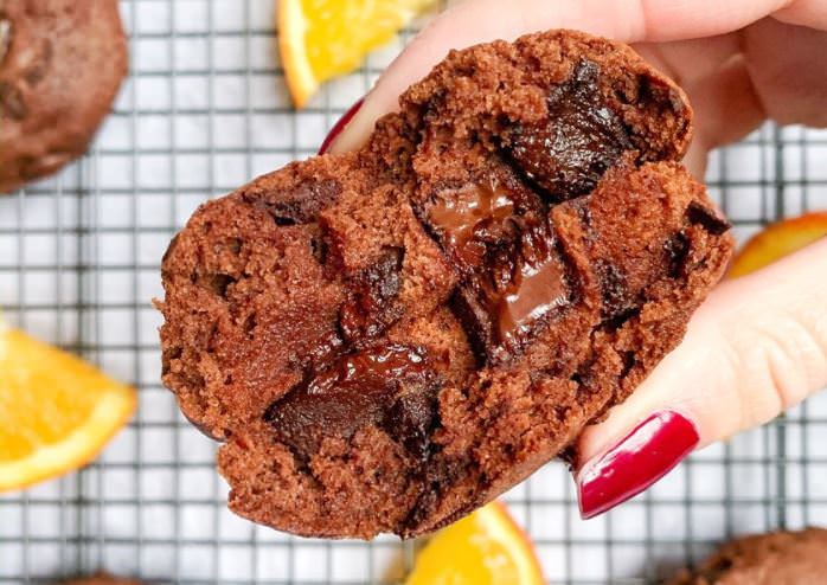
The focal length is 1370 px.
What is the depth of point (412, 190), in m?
0.165
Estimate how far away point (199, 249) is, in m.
0.162
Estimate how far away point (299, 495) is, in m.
0.163
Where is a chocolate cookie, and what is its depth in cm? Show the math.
Location: (443, 291)
Edges: (220, 438), (690, 121)
Span in the image = sqrt((690 - 220)^2 + (438 - 121)^2) = 567 px
True span: about 6.7 cm
Distance from the camera = focal length * true span / span in the image = 1370 * 6.7 / 567 = 16.2 cm
